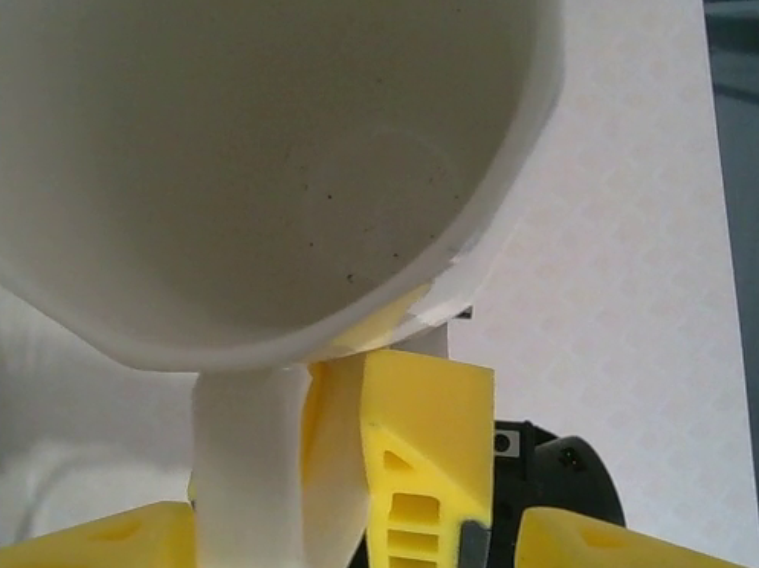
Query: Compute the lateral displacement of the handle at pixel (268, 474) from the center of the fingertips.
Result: left 1.3 centimeters
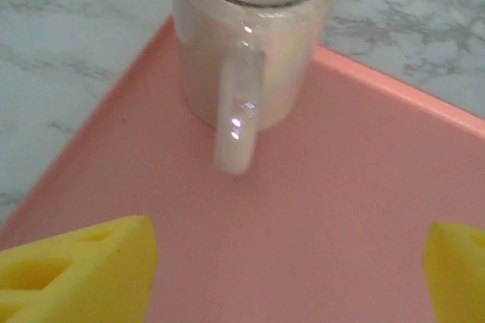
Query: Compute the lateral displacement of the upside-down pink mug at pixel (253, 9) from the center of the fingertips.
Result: left 1.8 centimeters
